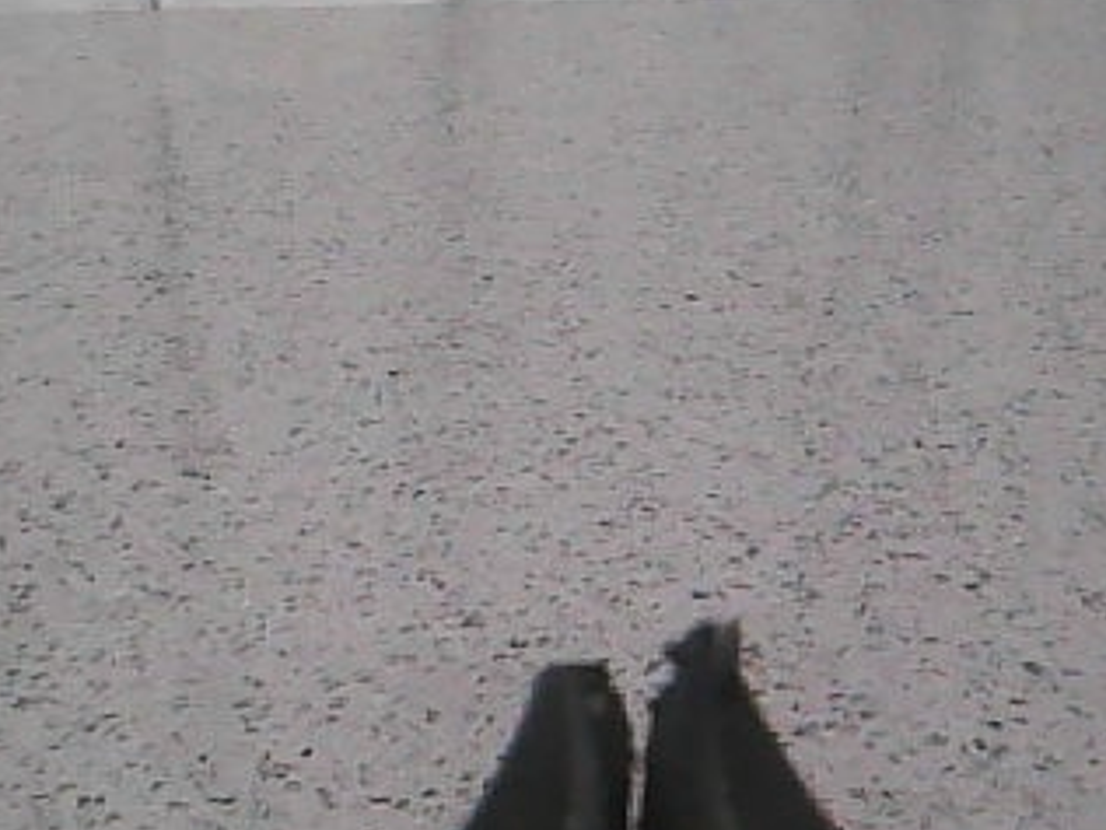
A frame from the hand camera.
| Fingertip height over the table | 8 cm |
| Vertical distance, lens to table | 16 cm |
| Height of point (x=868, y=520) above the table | 0 cm |
